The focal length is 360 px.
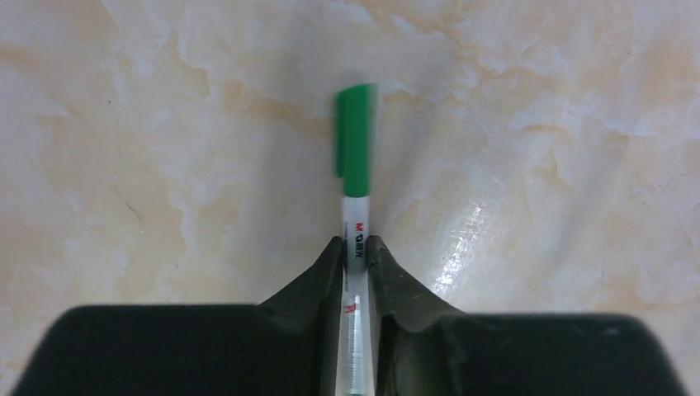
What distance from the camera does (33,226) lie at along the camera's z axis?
0.146 metres

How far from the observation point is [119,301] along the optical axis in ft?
0.513

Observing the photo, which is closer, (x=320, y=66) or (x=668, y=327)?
(x=320, y=66)

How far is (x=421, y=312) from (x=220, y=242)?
0.105 m

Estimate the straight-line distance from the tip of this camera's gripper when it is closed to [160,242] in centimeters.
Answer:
8.2

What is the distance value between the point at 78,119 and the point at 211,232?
65mm

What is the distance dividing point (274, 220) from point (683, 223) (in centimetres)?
17.6

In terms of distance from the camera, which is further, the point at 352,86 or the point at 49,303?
the point at 49,303

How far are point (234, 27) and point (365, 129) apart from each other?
0.060m

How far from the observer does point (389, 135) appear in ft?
0.459

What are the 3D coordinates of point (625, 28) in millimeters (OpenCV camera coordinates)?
(101, -63, 132)

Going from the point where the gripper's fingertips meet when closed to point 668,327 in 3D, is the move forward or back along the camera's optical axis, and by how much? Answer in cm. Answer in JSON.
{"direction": "forward", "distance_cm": 1.9}

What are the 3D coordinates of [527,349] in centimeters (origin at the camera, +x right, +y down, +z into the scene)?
(1.5, 1.3, 3.1)

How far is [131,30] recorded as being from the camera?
0.127 m

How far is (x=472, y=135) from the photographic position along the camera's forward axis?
14.1cm

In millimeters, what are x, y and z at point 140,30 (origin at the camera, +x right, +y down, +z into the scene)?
(-78, -60, 127)

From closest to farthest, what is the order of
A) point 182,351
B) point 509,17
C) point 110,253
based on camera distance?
point 182,351 → point 509,17 → point 110,253

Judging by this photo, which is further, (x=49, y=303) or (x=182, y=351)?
(x=49, y=303)

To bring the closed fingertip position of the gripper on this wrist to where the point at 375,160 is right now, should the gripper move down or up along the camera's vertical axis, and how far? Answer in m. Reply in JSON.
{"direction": "up", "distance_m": 0.034}

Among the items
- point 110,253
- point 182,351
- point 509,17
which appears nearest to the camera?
point 182,351

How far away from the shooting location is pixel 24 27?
0.126 metres

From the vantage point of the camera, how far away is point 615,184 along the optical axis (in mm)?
148

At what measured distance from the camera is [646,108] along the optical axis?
5.50 inches

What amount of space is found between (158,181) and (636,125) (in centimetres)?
19.3

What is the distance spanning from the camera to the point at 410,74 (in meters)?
0.134

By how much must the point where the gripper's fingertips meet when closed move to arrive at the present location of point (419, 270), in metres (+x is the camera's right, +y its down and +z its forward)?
(0.028, 0.012, 0.007)

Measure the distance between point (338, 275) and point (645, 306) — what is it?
0.499ft
